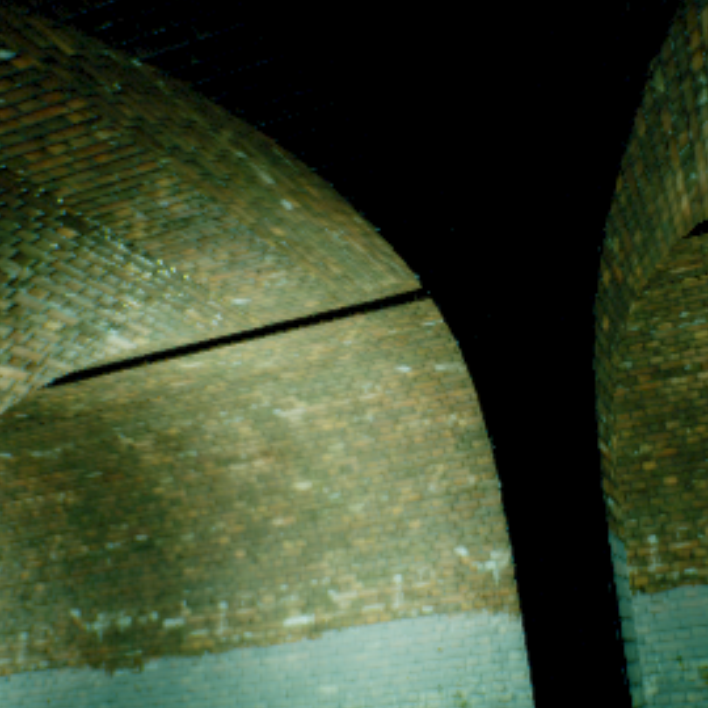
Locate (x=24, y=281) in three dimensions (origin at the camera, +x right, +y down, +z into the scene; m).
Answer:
(-2.22, -0.52, 6.33)

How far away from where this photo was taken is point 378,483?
944 cm

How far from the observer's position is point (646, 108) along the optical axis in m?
3.73

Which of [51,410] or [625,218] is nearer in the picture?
[625,218]

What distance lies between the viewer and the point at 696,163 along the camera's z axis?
14.8ft

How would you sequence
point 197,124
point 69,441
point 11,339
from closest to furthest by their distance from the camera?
point 197,124 < point 11,339 < point 69,441

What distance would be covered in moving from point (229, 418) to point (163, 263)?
10.7 feet

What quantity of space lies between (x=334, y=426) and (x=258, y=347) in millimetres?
1700

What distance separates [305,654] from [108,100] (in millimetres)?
6773

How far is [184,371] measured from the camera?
8.50 metres

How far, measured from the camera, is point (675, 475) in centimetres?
816

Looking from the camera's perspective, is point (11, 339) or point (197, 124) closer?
point (197, 124)

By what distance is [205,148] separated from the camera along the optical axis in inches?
199

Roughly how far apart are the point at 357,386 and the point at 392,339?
1081mm

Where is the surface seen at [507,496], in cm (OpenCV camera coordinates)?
(74, 68, 394)

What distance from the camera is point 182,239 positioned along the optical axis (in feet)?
20.7

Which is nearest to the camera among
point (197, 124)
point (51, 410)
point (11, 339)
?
point (197, 124)

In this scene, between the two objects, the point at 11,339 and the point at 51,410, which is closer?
the point at 11,339

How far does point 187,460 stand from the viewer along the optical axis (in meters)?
10.1

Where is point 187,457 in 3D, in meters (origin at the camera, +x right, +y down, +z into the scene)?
(-1.81, 1.16, 10.10)

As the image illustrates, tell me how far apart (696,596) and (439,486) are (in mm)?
2890

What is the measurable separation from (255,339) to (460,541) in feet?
10.5

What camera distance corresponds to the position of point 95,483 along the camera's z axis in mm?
10665
